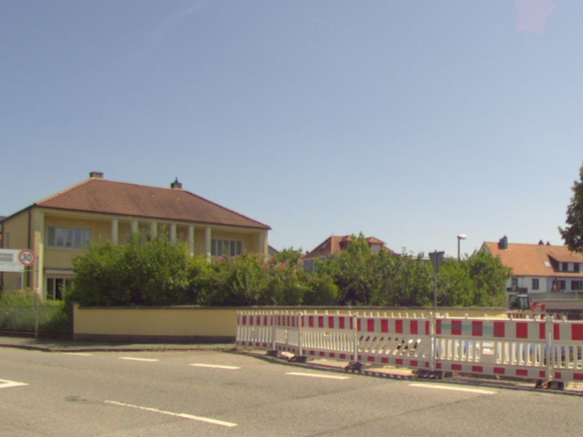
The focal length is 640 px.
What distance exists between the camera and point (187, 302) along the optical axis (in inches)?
887

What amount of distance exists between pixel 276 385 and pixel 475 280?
15694mm

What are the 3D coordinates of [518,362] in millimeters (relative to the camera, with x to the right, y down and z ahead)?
(3766, 2317, 10141)

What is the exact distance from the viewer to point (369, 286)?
70.3 feet

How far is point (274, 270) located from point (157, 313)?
13.1ft

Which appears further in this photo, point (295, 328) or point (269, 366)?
point (295, 328)

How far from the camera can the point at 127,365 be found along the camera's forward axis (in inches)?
571

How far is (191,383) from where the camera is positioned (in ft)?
36.1

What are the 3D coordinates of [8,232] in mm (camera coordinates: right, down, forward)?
(-18043, 1024, 44266)

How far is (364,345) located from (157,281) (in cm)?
690

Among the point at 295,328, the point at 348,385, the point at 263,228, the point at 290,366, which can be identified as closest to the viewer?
the point at 348,385

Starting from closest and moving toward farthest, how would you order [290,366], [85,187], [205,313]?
[290,366] → [205,313] → [85,187]

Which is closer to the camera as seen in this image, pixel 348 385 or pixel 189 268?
pixel 348 385

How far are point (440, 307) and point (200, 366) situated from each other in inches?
431

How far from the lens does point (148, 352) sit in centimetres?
1802

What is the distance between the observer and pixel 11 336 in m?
26.9

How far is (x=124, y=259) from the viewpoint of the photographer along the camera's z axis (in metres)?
21.9

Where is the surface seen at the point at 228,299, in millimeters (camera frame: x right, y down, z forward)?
(-1961, 2512, 20600)

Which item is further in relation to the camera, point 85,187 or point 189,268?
point 85,187

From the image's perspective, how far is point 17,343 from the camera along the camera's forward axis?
2247cm

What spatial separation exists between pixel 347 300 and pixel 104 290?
833 cm

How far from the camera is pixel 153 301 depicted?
2156 cm

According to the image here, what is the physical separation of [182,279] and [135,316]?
1.86 metres
